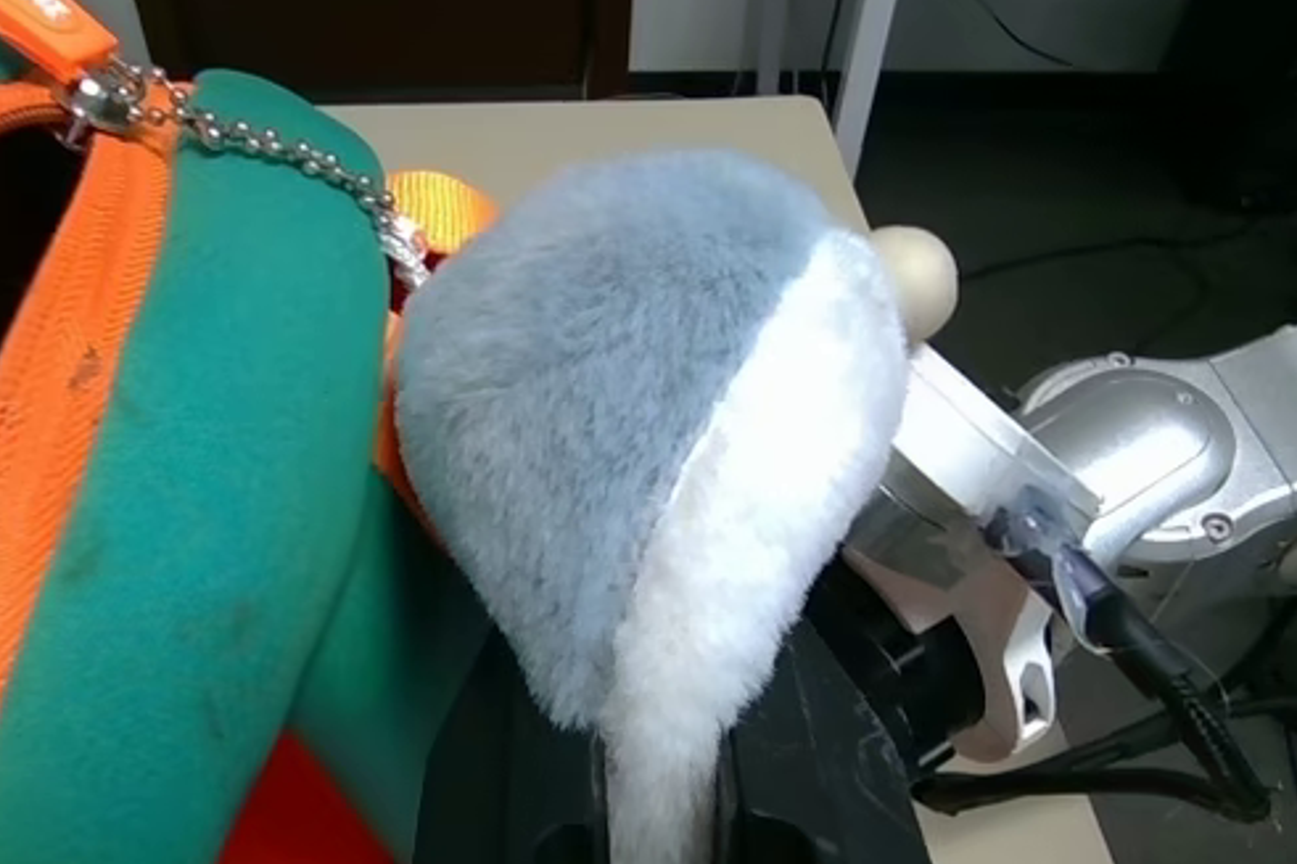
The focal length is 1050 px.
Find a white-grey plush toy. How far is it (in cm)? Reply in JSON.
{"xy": [640, 421], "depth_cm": 8.8}
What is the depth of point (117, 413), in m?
0.10
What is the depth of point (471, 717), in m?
0.09
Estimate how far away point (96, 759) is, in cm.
9.0
